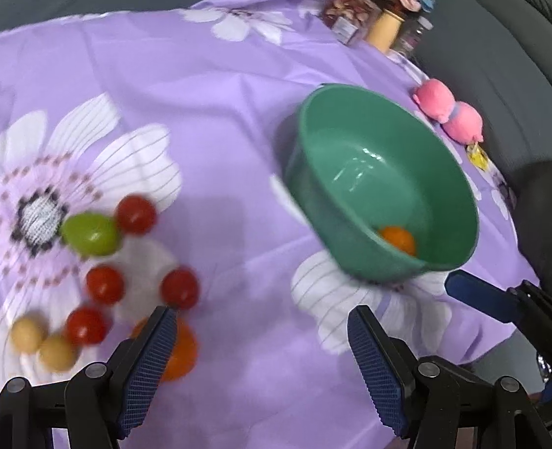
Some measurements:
Looking through the camera, the spot at column 17, row 303 is about 5.8 inches away.
Looking through the camera, the spot at column 448, row 358 is about 10.8 inches away.
Looking through the camera, the spot at column 414, row 11 is about 22.8 inches away.
Looking through the camera, the spot at column 186, row 0 is about 17.2 inches away.
Looking through the camera, the spot at column 302, row 158 is about 8.8 inches away.
Looking through the camera, the spot at column 159, row 283 is about 8.0 inches away.
The camera's distance to the spot at column 428, row 52 comes out to 24.8 inches.
The distance from the spot at column 448, row 358 to the spot at column 186, row 0 is 27.3 inches.
